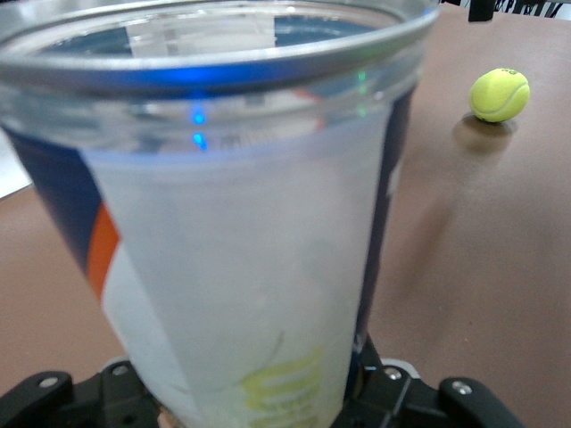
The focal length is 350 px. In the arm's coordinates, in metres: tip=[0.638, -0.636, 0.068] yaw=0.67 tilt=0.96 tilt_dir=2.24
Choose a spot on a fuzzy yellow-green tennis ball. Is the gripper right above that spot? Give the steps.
Fuzzy yellow-green tennis ball: pixel (500, 93)
Spot straight below the gripper: (266, 348)
Error right in the picture ≈ 0.282 m
Error up in the picture ≈ 0.343 m
Picture right, in the arm's axes = (cos(yaw), sin(yaw)) = (cos(0.67), sin(0.67)) = (0.784, 0.621)
Picture up, in the arm's axes = (-sin(yaw), cos(yaw)) = (-0.621, 0.784)
Move = error right × picture right + error up × picture up = 0.282 × (0.784, 0.621) + 0.343 × (-0.621, 0.784) = (0.008, 0.444) m
Goal = tip + move = (0.638, -0.636) + (0.008, 0.444) = (0.646, -0.192) m
Length of the move = √(0.008² + 0.444²) = 0.444 m
Lined up (within 0.02 m)? 0.444 ≥ 0.02, so no
